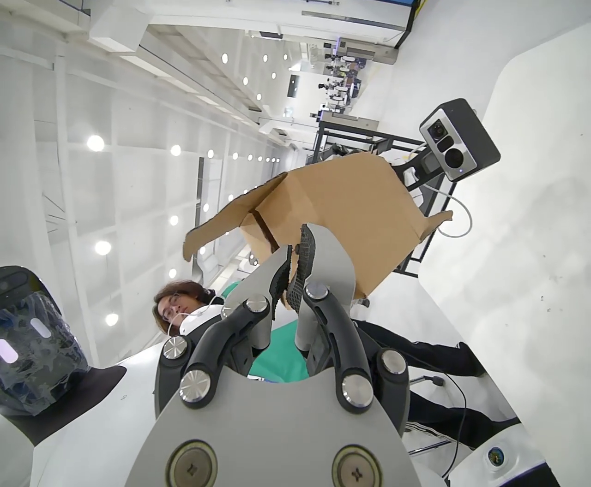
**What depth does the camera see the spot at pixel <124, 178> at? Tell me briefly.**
The spot at pixel <124, 178> appears at a camera distance of 135.1 in.

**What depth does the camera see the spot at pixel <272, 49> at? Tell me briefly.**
The spot at pixel <272, 49> appears at a camera distance of 199.5 in.

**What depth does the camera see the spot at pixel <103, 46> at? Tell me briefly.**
The spot at pixel <103, 46> appears at a camera distance of 112.2 in.

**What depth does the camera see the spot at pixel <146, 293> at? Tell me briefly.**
The spot at pixel <146, 293> appears at a camera distance of 158.4 in.

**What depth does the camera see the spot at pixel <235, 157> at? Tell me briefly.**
The spot at pixel <235, 157> appears at a camera distance of 220.1 in.

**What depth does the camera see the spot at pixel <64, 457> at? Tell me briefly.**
The spot at pixel <64, 457> appears at a camera distance of 8.9 in.

